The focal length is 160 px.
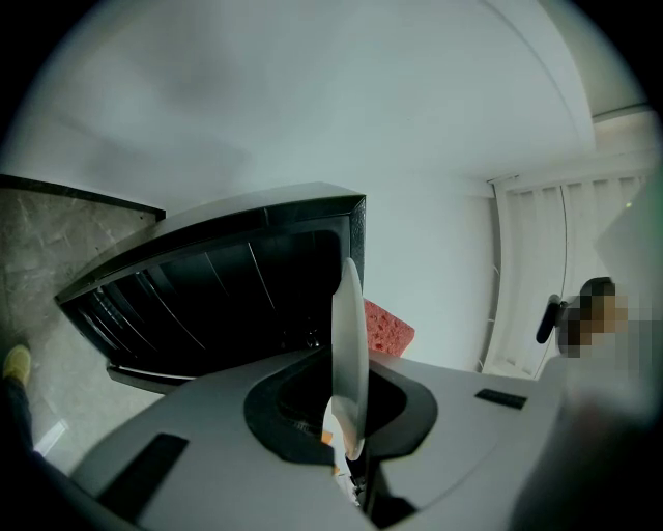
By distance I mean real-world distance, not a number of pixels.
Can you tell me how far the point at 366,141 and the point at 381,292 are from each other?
84.0 cm

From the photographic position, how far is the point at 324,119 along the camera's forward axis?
1.320 feet

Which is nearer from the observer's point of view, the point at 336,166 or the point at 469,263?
the point at 336,166

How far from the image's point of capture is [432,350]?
112.8 centimetres

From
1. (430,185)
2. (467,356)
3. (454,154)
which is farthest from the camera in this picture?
(467,356)

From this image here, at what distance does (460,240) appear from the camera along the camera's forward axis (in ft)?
3.504

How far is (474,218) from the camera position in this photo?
1079 millimetres

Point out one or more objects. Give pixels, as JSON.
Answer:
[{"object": "plate", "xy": [347, 342]}, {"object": "watermelon", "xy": [390, 330]}]

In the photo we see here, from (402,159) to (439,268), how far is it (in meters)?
0.808

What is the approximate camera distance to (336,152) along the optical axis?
61.4 centimetres

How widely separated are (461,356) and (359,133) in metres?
2.076

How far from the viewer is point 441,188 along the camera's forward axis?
3.189ft

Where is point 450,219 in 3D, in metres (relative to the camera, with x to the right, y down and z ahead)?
(0.893, -0.355, 1.023)

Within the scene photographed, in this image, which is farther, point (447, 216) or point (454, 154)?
point (447, 216)

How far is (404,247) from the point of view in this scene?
0.974 m

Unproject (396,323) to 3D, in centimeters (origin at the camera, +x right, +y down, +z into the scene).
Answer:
(5.2, 4.9, 12.3)

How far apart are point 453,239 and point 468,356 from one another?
54.57 inches

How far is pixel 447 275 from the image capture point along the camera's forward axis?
3.523 ft
